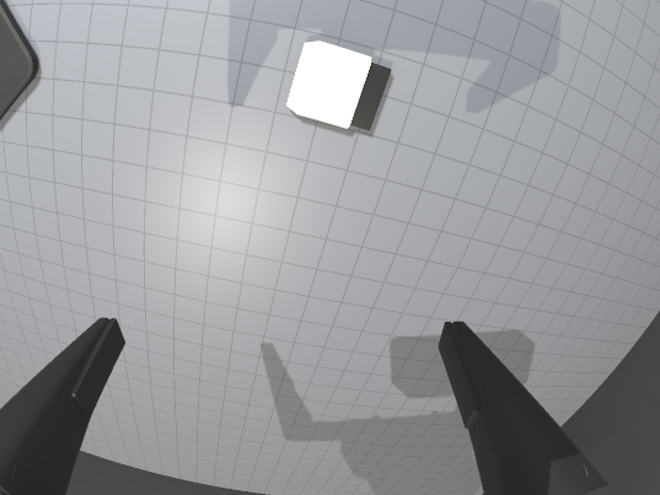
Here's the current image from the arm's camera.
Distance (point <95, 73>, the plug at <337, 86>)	12.2 cm
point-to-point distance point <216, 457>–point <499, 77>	39.9 cm
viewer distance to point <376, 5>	14.7 cm
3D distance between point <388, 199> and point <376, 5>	9.8 cm
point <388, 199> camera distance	19.9 cm
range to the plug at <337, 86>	16.0 cm
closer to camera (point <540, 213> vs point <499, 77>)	point <499, 77>
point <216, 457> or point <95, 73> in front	point <95, 73>
